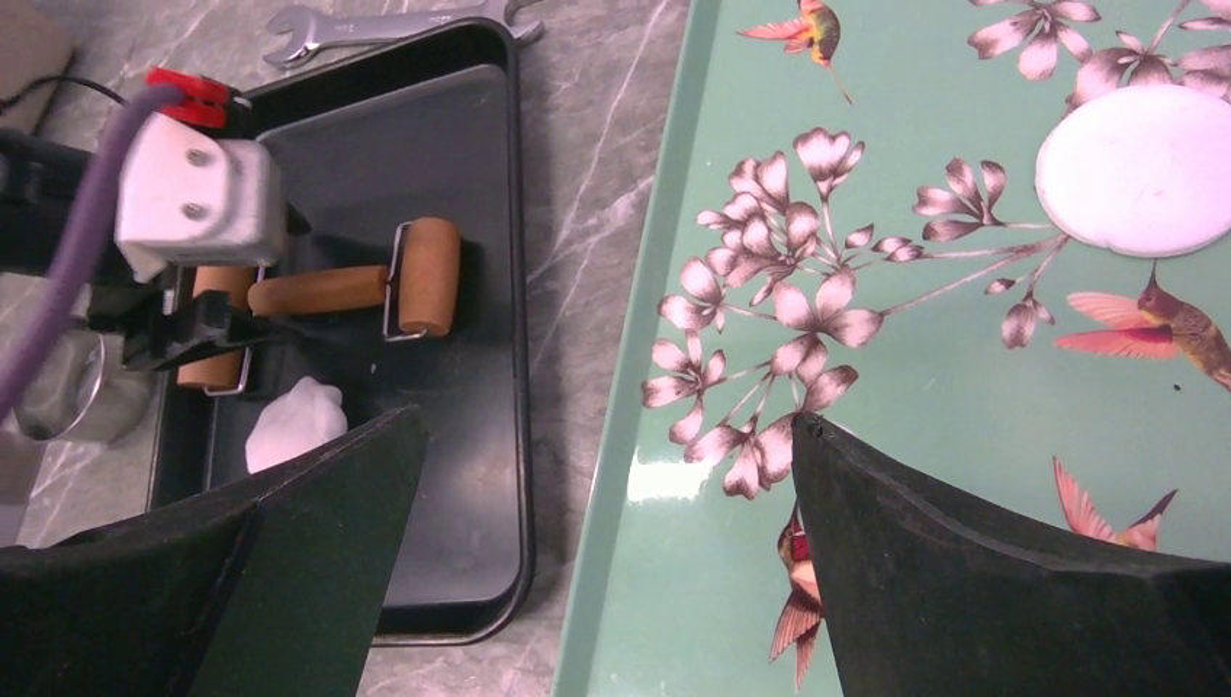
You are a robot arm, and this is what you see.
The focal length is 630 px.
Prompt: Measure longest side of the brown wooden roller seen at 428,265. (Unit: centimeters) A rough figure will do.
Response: 6

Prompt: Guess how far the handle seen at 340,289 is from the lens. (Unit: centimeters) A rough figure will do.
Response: 35

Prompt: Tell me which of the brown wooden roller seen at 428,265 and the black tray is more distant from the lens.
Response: black tray

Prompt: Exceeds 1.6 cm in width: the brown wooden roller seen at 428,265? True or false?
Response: True.

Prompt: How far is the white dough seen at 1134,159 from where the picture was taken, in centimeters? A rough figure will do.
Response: 25

